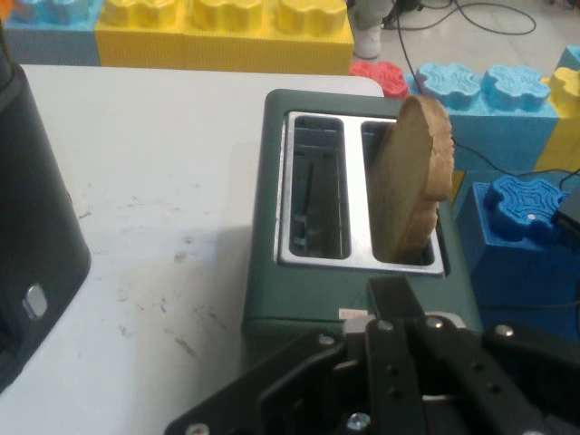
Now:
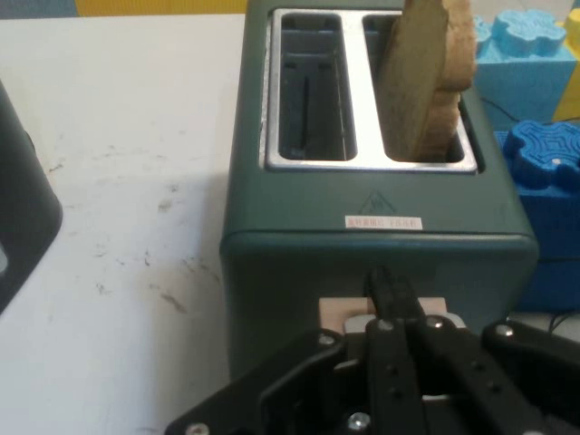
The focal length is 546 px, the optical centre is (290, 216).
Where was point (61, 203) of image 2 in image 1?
[89, 249]
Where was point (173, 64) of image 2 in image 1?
[190, 120]
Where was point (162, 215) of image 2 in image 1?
[177, 265]
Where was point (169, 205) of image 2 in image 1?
[183, 256]
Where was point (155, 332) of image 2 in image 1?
[169, 373]
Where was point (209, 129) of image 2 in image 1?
[221, 184]
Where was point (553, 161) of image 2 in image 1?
[528, 216]
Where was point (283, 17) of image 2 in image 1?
[296, 119]
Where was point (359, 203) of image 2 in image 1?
[350, 298]
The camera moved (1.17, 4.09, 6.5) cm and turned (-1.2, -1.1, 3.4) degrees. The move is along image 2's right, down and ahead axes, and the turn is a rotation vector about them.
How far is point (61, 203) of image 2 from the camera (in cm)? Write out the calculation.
Same point in image 1: (89, 249)
Lens distortion: small
With the camera's turn undone = (89, 249) rotated by (1.2, 1.1, -3.4) degrees = (103, 249)
Parallax in y = 249 - 203 = 46 px
Pixels from centre = 249 - 216 = 33 px
Depth = (focal length * move down - pixels from centre * move ahead) / parallax = (546 * 4.09 - 33 * 6.5) / 46 = (2233.14 - 214.5) / 46 = 2018.64 / 46 = 43.9 cm
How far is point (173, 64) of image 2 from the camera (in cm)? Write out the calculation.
Same point in image 1: (190, 120)
Lens distortion: small
With the camera's turn undone = (190, 120) rotated by (1.2, 1.1, -3.4) degrees = (195, 114)
Parallax in y = 114 - 64 = 50 px
Pixels from centre = 114 - 216 = -102 px
Depth = (focal length * move down - pixels from centre * move ahead) / parallax = (546 * 4.09 - (-102) * 6.5) / 50 = (2233.14 - (-663)) / 50 = 2896.14 / 50 = 57.9 cm
